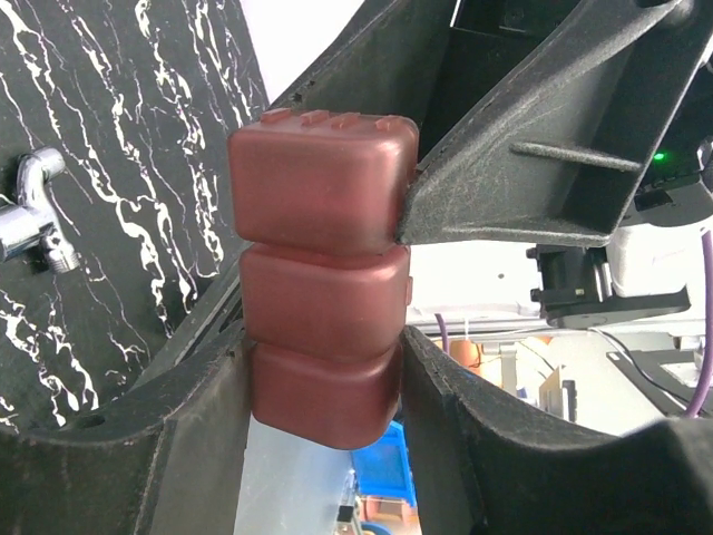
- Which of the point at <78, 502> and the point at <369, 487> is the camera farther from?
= point at <369, 487>
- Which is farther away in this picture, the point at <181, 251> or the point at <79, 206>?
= point at <181, 251>
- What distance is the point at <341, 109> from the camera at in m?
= 0.144
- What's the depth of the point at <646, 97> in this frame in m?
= 0.134
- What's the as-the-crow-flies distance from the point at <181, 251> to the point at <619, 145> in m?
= 0.419
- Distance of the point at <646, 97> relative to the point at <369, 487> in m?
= 1.000
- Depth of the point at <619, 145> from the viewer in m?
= 0.140
